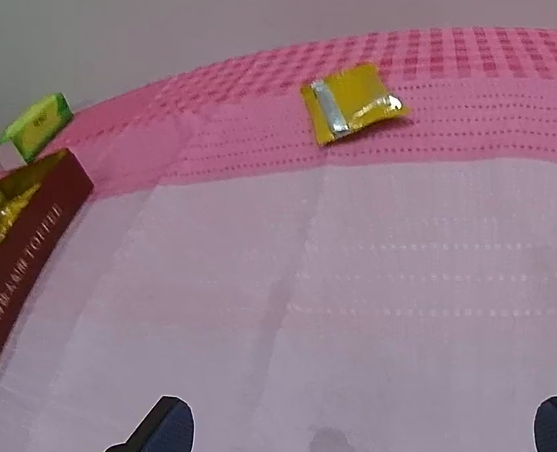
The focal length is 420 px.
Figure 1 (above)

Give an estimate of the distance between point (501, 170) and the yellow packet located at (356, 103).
5.0 inches
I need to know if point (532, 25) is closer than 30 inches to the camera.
yep
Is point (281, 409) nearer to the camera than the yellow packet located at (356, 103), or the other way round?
point (281, 409)
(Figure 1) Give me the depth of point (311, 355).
7.1 inches
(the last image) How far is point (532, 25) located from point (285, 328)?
18.3 inches
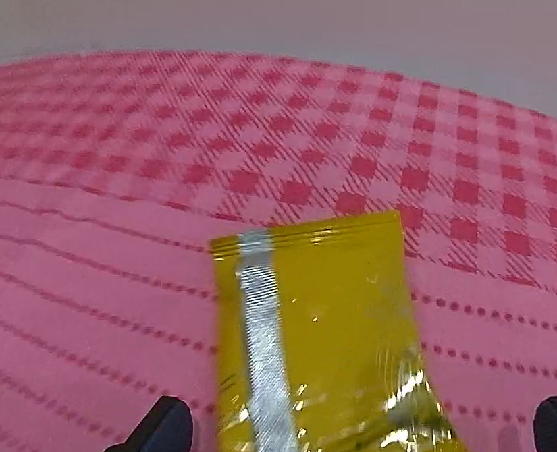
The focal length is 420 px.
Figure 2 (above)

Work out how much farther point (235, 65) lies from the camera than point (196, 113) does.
1.7 inches
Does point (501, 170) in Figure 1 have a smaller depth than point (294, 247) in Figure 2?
nope
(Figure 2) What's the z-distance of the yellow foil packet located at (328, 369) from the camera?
4.6 inches
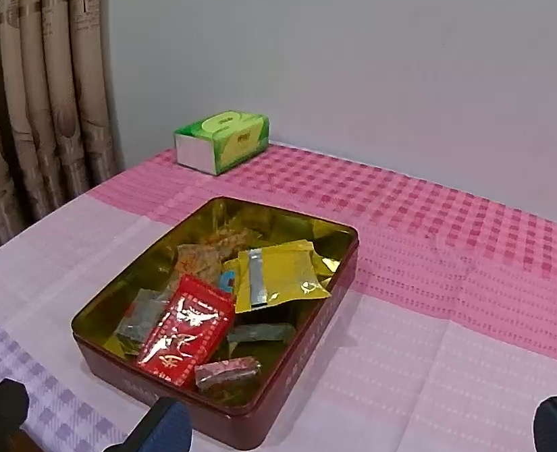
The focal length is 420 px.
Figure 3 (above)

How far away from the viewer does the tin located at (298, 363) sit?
12.1 inches
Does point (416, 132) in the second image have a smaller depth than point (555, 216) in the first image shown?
nope
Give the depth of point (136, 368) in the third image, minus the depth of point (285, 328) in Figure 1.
3.0 inches
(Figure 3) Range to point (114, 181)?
25.5 inches
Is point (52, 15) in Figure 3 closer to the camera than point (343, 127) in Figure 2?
nope
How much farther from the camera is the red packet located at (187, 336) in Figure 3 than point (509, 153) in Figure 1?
3.0 inches
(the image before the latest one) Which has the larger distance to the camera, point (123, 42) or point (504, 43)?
point (123, 42)
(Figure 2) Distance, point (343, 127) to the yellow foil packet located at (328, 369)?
5.9 inches
